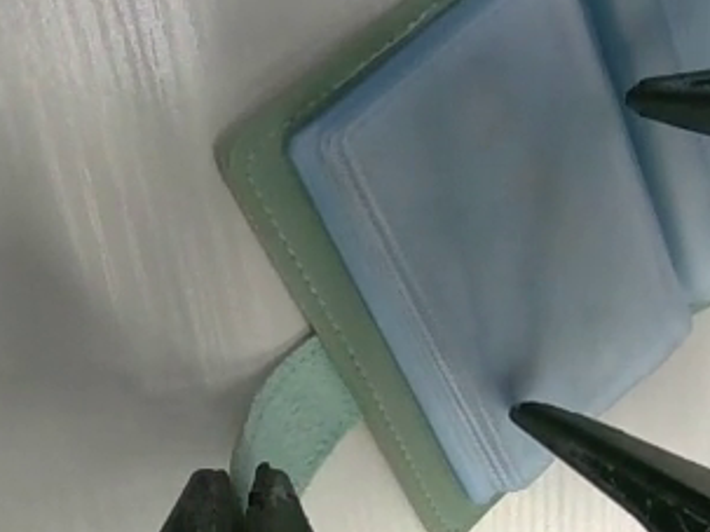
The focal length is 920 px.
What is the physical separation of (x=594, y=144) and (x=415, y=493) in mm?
78

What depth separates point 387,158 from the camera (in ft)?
0.54

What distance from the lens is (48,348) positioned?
14.1 centimetres

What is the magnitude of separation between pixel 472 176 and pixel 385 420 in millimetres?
49

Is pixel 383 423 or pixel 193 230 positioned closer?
pixel 193 230

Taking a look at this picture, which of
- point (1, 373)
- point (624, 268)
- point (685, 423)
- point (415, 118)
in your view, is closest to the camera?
point (1, 373)

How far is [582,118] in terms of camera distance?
18.7 centimetres

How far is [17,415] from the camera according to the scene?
140mm

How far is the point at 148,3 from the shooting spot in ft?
0.47

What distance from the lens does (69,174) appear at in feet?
0.46

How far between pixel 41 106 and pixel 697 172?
0.14 metres

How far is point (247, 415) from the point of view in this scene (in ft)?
0.54

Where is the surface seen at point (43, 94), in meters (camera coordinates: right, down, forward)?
(-0.046, -0.025, 0.135)

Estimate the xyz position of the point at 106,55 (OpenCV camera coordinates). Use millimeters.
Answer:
(-38, -32, 140)

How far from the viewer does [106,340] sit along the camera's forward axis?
0.483ft

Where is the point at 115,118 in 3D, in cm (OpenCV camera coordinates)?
(-3.7, -2.3, 14.2)

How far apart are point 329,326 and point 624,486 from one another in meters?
0.06

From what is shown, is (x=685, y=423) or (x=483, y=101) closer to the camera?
(x=483, y=101)

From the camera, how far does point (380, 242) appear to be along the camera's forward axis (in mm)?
170

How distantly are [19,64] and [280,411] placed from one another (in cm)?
7.5

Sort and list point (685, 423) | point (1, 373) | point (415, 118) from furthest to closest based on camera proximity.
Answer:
point (685, 423), point (415, 118), point (1, 373)
